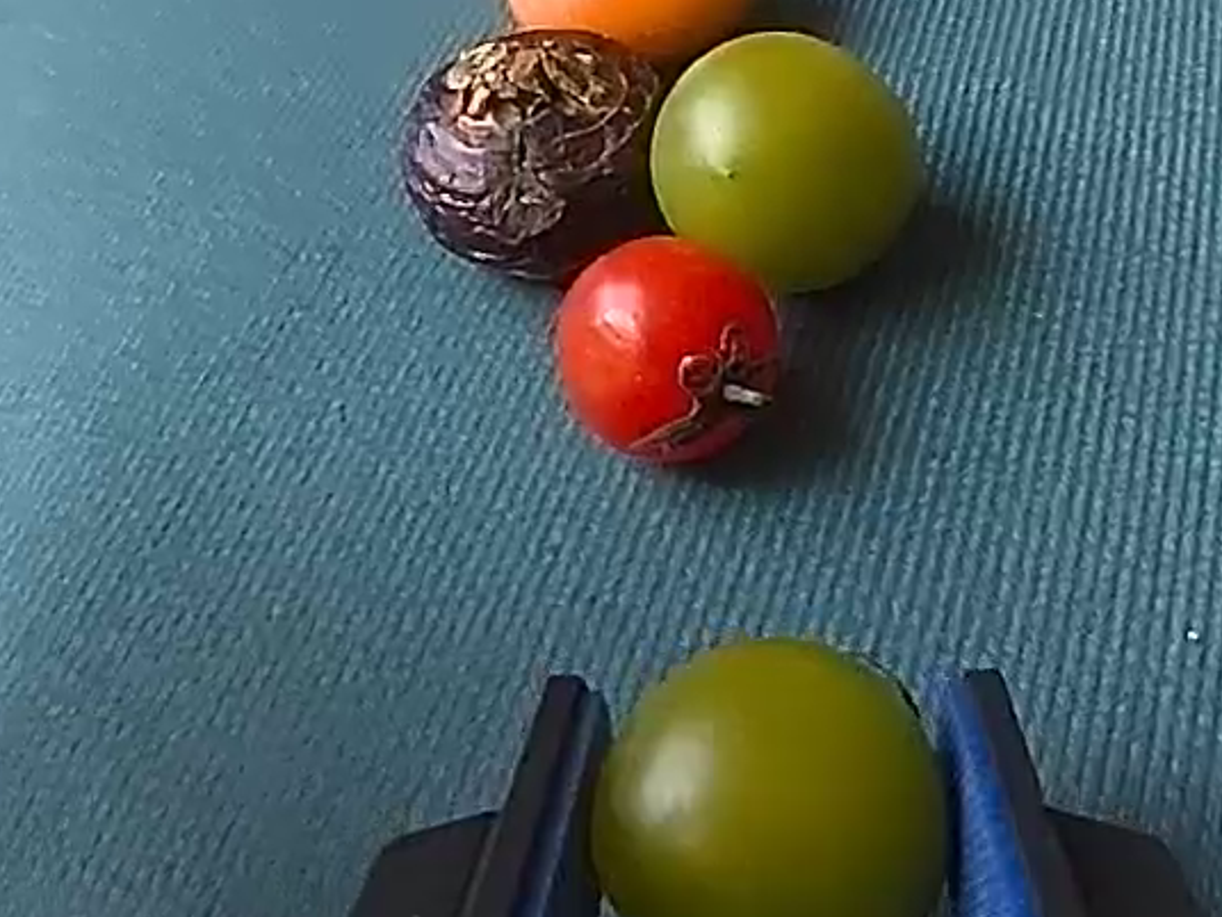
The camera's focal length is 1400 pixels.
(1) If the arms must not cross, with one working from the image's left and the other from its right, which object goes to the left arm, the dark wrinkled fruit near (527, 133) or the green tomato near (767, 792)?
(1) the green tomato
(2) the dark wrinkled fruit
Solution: 2
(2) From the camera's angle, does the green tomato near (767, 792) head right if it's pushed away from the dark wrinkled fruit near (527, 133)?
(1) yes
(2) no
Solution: 1
